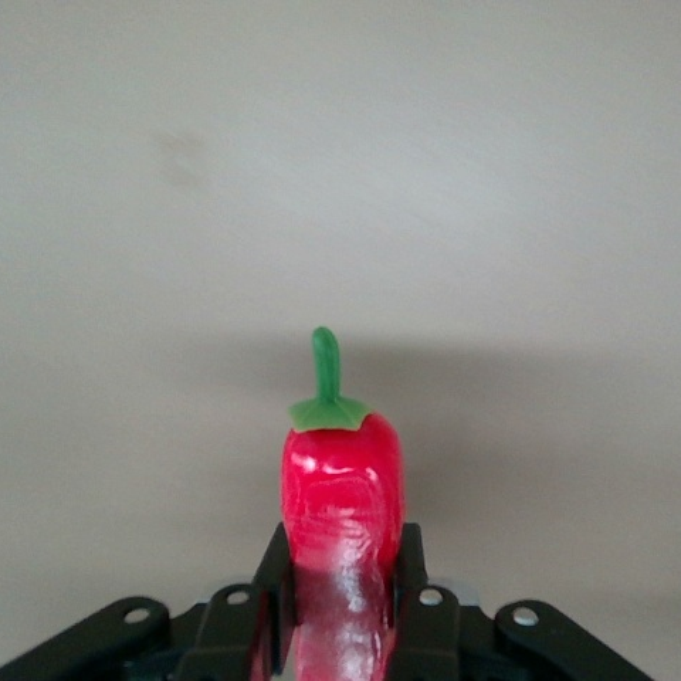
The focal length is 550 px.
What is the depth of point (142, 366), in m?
0.320
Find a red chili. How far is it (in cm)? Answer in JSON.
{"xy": [344, 507], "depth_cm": 13.3}
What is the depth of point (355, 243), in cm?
30.5
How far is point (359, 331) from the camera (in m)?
0.312
